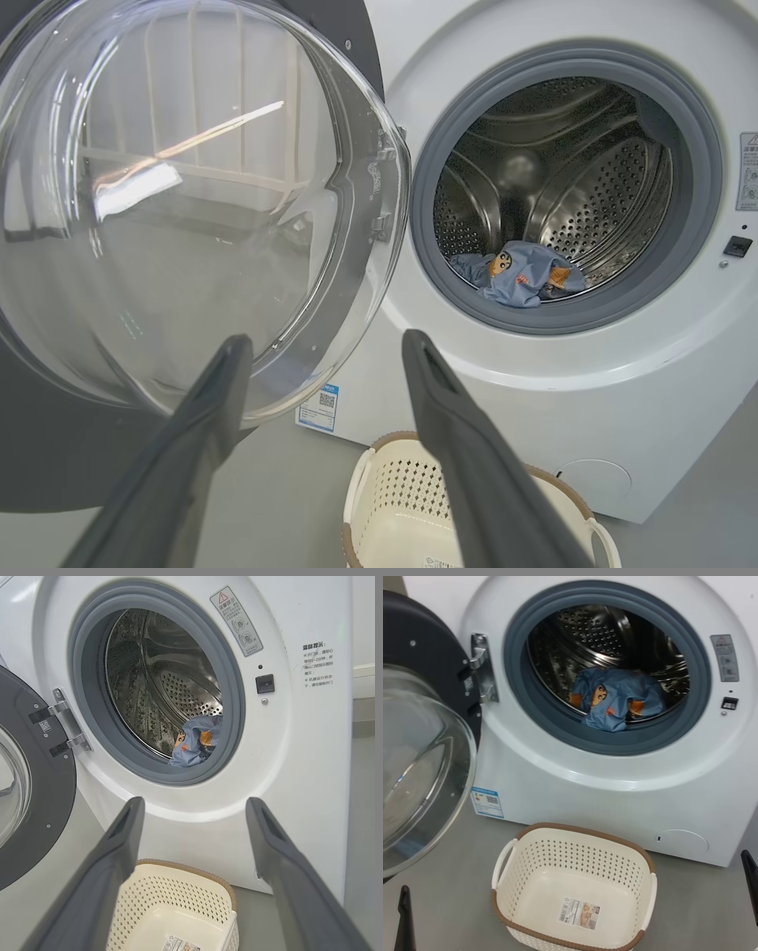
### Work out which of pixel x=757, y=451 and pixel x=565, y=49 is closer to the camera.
pixel x=565, y=49

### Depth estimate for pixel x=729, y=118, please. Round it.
41 cm

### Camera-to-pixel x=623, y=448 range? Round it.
57 cm

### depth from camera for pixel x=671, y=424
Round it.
54 cm

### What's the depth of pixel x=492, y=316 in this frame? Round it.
55 cm

